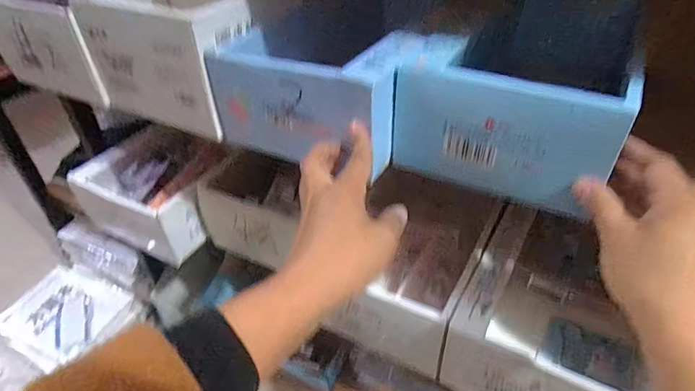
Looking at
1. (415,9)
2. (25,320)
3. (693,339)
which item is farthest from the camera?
(25,320)

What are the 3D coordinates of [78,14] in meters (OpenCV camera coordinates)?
(-0.282, -0.190, 0.446)

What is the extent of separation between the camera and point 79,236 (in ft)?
3.297

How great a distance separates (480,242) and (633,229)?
243mm

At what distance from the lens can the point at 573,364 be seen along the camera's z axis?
48.8 cm

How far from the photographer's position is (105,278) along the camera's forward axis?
3.439 ft

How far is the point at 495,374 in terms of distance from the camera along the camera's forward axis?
43.4 cm

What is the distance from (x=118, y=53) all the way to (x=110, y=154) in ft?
0.883

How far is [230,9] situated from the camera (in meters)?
0.414

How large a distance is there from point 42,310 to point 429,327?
37.12 inches

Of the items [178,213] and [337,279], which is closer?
[337,279]

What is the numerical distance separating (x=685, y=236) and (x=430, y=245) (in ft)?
1.090

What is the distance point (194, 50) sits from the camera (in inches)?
15.66

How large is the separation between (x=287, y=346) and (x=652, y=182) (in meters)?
0.266

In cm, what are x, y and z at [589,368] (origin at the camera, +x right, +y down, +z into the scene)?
(26.9, 19.3, 47.3)

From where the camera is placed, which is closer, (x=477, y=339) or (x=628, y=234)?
(x=628, y=234)

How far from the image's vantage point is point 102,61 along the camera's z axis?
471 mm

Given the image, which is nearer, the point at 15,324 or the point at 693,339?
the point at 693,339

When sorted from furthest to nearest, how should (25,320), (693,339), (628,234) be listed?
(25,320) > (628,234) > (693,339)

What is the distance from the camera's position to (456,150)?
360mm

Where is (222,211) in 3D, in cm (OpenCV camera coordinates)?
(-18.6, 2.3, 63.5)

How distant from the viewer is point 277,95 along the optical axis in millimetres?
390

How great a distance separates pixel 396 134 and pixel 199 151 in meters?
0.391
